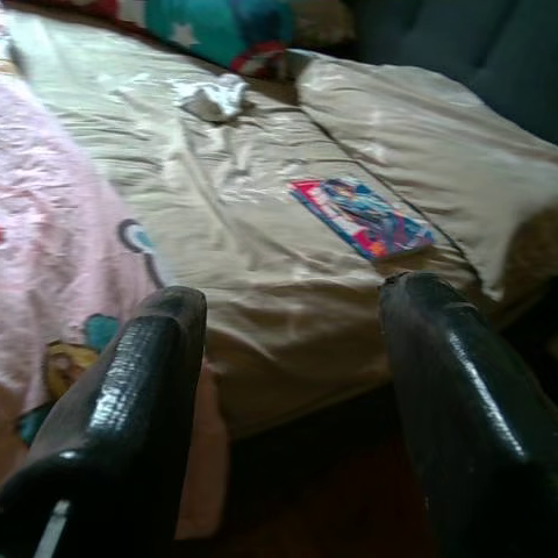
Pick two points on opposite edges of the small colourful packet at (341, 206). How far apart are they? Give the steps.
Physical size: about 23.0 cm
Endpoints: (302, 181), (413, 252)
Size in the image = sqrt((413 - 302)^2 + (252 - 181)^2) = 132 px
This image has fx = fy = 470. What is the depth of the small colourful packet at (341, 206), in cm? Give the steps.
Distance from the camera = focal length * physical size / size in the image = 470 * 23.0 / 132 = 81.9 cm
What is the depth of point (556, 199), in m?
0.782
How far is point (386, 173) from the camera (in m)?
0.875
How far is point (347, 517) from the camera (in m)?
0.838
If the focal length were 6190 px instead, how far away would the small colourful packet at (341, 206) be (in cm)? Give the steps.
Distance from the camera = focal length * physical size / size in the image = 6190 * 23.0 / 132 = 1078.6 cm
